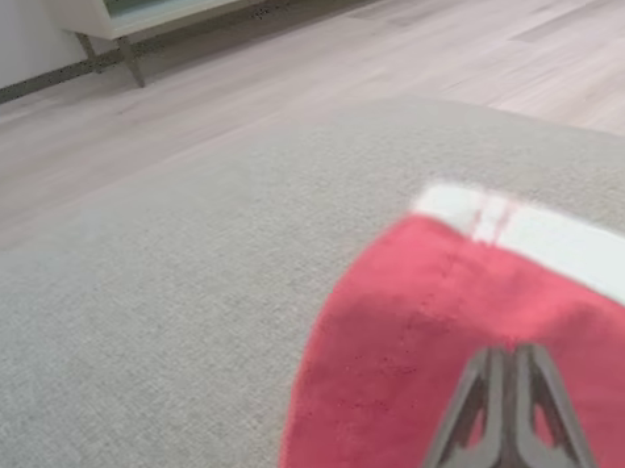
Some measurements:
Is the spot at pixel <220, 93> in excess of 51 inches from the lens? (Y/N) Y
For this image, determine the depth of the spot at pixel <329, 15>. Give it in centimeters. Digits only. 242.6
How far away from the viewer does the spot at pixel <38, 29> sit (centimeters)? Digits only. 224.3
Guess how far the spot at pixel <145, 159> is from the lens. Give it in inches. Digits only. 64.1
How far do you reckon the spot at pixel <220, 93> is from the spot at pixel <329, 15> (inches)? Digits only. 27.6
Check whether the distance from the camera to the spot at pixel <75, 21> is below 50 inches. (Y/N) N
